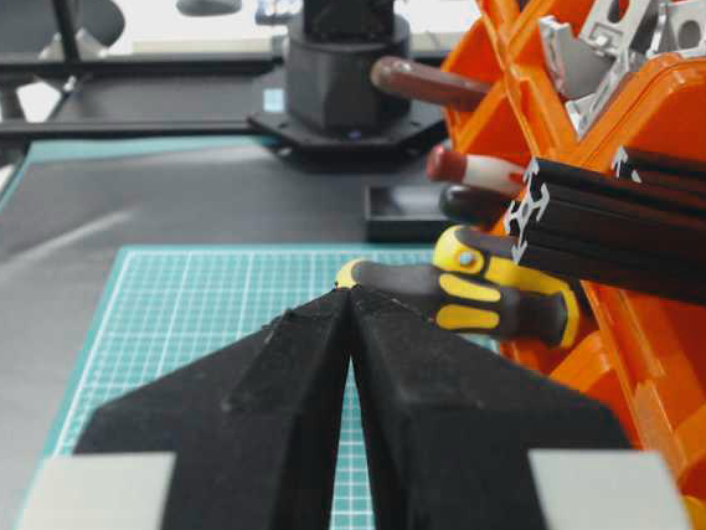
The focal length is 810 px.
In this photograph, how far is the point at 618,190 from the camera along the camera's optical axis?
0.614ft

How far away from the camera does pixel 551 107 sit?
288 mm

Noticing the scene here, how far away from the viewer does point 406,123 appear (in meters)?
0.744

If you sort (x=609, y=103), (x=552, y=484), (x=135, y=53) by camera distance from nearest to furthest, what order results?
(x=552, y=484), (x=609, y=103), (x=135, y=53)

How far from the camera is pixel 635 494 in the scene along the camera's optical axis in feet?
0.212

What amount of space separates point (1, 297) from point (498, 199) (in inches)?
14.41

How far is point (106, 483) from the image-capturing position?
0.214ft

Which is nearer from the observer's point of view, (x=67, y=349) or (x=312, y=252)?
(x=67, y=349)

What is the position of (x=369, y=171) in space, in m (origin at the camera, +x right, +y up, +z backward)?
(0.014, 0.082, -0.711)

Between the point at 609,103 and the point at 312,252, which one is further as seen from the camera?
the point at 312,252

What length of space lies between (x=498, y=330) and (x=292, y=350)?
0.211 m

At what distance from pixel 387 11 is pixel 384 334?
1.993 feet

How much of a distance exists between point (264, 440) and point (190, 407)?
0.035 feet

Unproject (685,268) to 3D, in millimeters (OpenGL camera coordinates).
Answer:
(77, -1, -190)

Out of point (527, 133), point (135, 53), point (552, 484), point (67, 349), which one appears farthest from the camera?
point (135, 53)

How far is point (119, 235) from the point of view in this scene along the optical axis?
627 mm

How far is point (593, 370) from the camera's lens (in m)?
0.255

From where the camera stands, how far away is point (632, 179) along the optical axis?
0.196 metres

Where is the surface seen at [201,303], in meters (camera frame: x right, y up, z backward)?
(-0.106, -0.027, -0.560)

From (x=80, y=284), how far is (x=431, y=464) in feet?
1.785

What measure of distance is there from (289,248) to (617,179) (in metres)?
0.442

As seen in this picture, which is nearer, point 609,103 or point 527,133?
point 609,103

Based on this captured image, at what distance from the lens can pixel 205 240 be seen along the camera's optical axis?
624mm
